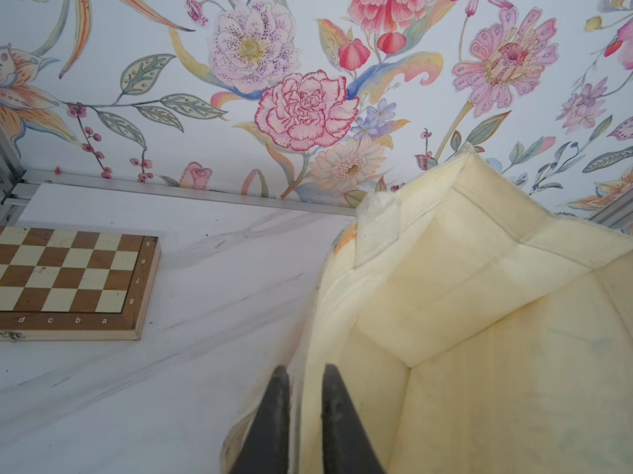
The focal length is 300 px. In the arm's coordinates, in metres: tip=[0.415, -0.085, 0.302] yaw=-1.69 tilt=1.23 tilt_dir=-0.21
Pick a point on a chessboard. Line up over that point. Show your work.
Chessboard: pixel (20, 273)
Where the gripper would land: (307, 382)
Error right in the picture ~ -0.266 m
Error up in the picture ~ 0.155 m
Picture right, in the arm's axes = (cos(yaw), sin(yaw)) = (cos(-1.69), sin(-1.69)) = (-0.119, -0.993)
Picture up, in the arm's axes = (-sin(yaw), cos(yaw)) = (0.993, -0.119)
Move = error right * picture right + error up * picture up = -0.266 * (-0.119, -0.993) + 0.155 * (0.993, -0.119) = (0.186, 0.246) m
Goal = tip + move = (0.415, -0.085) + (0.186, 0.246) = (0.601, 0.161) m
Length of the move = sqrt(0.186**2 + 0.246**2) = 0.308 m
Lined up before the move (within 0.02 m)? 0.308 >= 0.02, so no
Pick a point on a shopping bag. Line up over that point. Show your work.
Shopping bag: pixel (484, 277)
Where the gripper would land: (307, 382)
Error right in the picture ~ 0.163 m
Error up in the picture ~ 0.099 m
Picture right, in the arm's axes = (cos(yaw), sin(yaw)) = (cos(-1.69), sin(-1.69)) = (-0.119, -0.993)
Picture up, in the arm's axes = (-sin(yaw), cos(yaw)) = (0.993, -0.119)
Move = error right * picture right + error up * picture up = 0.163 * (-0.119, -0.993) + 0.099 * (0.993, -0.119) = (0.079, -0.174) m
Goal = tip + move = (0.415, -0.085) + (0.079, -0.174) = (0.494, -0.259) m
Length of the move = sqrt(0.079**2 + (-0.174)**2) = 0.191 m
Lined up before the move (within 0.02 m)? 0.191 >= 0.02, so no
